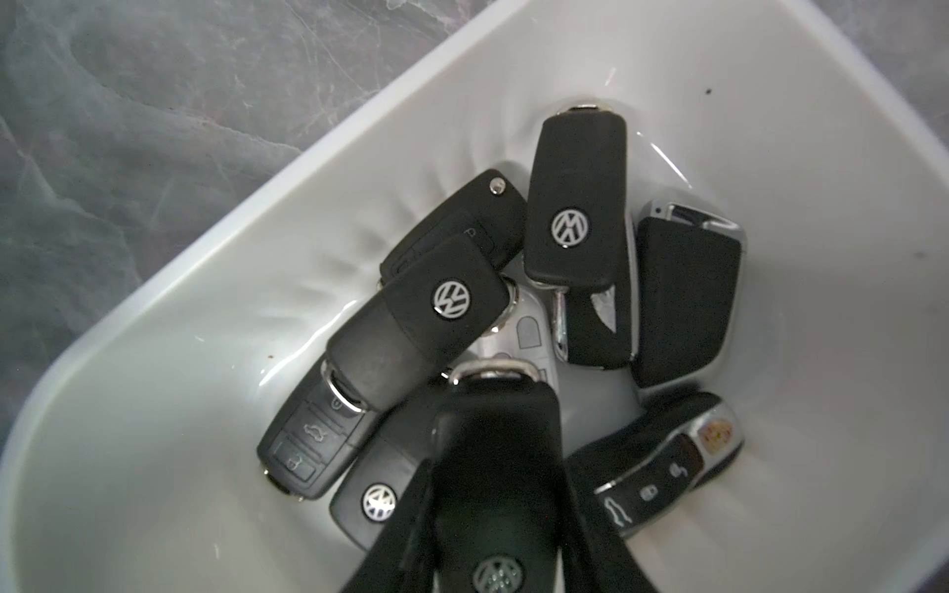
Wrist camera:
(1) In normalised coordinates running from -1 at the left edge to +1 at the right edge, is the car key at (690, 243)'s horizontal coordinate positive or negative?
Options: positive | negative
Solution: positive
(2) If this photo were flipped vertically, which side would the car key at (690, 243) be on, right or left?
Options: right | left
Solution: right
